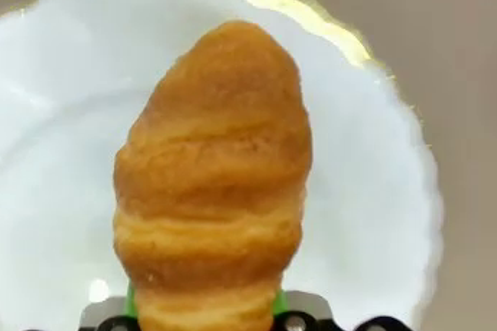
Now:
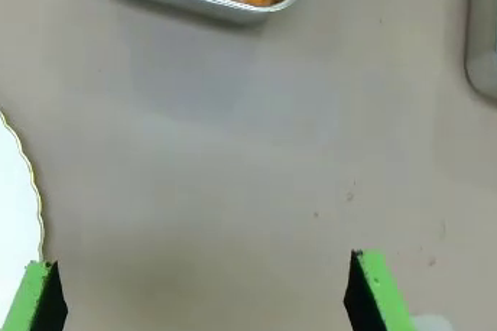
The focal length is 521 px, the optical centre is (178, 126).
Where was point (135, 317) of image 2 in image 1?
out of view
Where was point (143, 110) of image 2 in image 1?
out of view
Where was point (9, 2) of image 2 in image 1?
out of view
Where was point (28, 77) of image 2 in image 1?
[456, 103]
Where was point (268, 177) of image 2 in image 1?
out of view
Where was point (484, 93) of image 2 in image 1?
out of view
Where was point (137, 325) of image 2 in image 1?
out of view
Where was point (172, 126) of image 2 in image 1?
out of view
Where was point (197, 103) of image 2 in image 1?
out of view
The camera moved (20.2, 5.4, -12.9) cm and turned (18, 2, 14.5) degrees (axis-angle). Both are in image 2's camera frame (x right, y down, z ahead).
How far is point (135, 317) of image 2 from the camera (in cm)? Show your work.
Same point in image 1: out of view, so can't triangulate
Depth ~ 31.1 cm
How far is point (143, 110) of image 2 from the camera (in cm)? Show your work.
Same point in image 1: out of view, so can't triangulate
Depth ~ 32.3 cm
